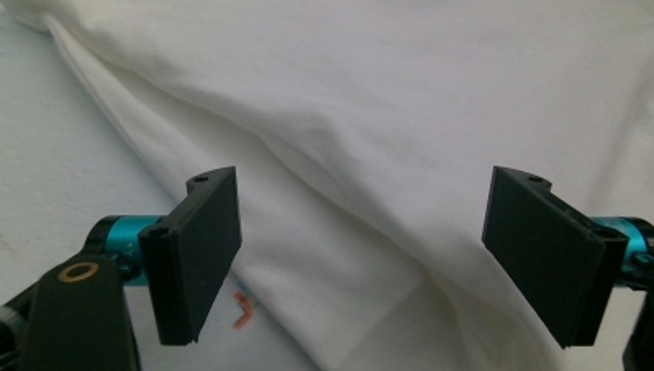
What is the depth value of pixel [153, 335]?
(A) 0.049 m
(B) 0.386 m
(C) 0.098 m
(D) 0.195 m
C
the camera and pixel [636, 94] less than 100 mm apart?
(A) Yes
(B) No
B
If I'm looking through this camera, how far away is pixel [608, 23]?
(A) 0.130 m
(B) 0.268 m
B
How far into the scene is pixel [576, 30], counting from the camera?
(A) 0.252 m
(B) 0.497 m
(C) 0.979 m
A
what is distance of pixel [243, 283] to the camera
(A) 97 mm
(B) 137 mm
A
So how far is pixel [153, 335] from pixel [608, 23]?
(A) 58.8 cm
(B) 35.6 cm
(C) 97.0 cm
B
